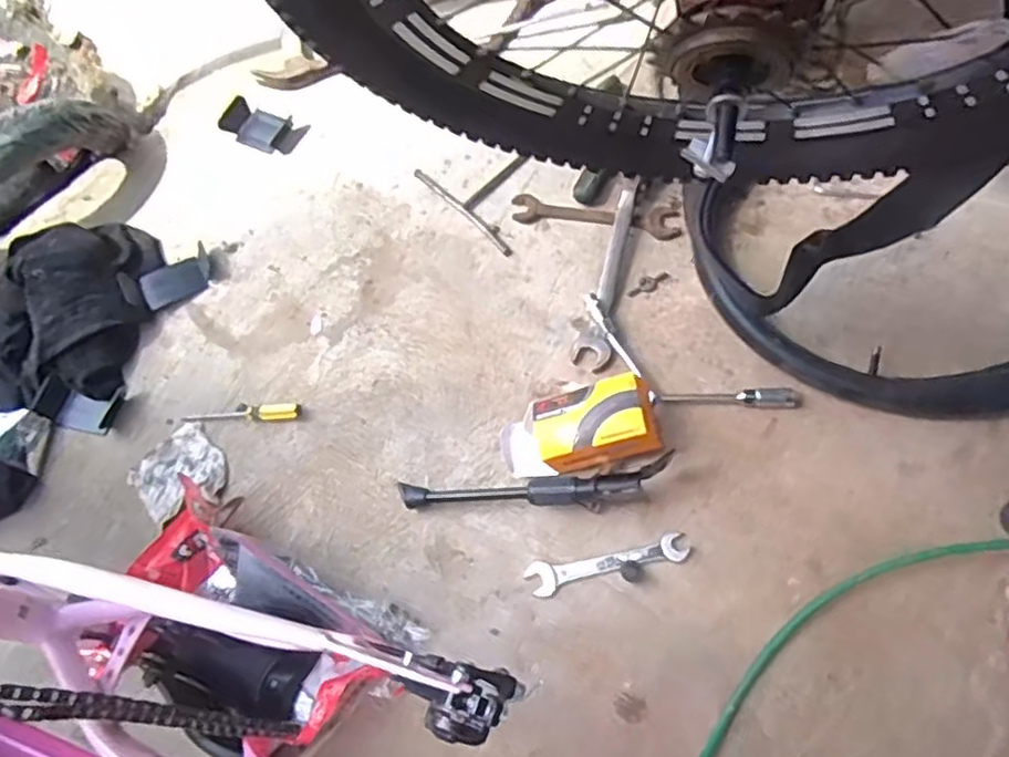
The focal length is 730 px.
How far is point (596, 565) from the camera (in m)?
0.69
